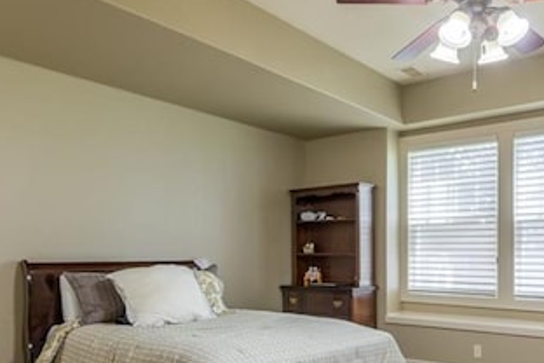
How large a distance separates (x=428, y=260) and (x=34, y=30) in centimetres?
362

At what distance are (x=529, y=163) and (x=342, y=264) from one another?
6.83 ft

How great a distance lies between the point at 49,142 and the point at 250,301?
221cm

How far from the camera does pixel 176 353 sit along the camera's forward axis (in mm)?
2522

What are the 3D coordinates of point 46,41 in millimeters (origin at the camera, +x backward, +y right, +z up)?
(-3483, -1284, 796)

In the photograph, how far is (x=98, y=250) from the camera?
4099 mm

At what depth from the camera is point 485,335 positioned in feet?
13.5

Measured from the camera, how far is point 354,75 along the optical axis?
4.44m

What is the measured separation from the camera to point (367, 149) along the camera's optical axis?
5239mm

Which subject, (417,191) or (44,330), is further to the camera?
(417,191)

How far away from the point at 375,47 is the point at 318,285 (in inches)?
90.2

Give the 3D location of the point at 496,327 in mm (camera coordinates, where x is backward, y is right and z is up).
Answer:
(-4032, 1953, -1265)

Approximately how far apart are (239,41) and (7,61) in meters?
1.54

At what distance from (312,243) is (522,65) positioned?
8.87ft

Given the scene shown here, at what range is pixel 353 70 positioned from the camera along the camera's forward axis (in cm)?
442

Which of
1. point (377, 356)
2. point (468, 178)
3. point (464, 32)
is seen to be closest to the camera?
point (464, 32)

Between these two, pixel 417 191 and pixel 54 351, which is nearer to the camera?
pixel 54 351

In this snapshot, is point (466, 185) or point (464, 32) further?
point (466, 185)

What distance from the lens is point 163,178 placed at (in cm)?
456

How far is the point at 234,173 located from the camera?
16.7 ft

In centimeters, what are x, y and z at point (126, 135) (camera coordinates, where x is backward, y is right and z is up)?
(-438, -109, 33)

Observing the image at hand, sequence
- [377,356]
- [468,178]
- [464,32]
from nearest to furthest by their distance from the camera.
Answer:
[464,32] → [377,356] → [468,178]

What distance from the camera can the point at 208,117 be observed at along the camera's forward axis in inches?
194
